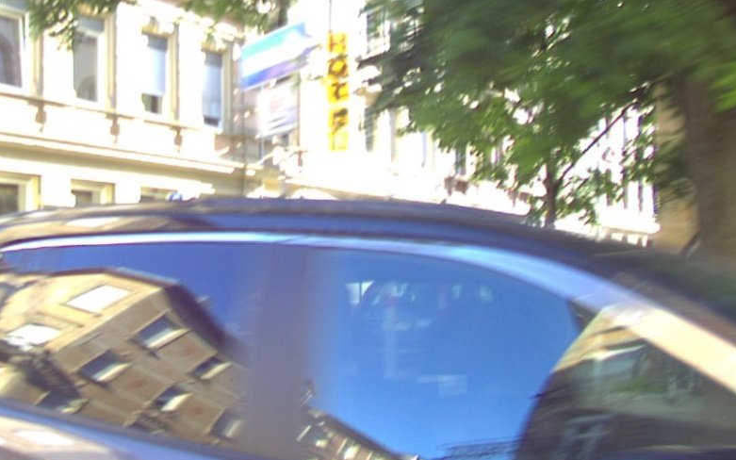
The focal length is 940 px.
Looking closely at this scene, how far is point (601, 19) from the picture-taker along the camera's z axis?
4801mm

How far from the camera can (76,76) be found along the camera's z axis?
21890 mm

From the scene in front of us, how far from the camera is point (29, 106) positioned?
18533mm

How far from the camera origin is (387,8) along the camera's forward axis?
4.31 meters

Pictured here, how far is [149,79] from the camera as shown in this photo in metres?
22.1

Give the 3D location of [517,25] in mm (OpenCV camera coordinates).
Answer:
(551, -770, 3899)

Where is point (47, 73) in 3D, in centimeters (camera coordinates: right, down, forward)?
(-670, -324, 1895)

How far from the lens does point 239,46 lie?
6052mm

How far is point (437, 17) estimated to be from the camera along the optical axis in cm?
404

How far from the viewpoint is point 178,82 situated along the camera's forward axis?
895 inches

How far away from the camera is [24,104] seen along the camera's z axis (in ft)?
60.2
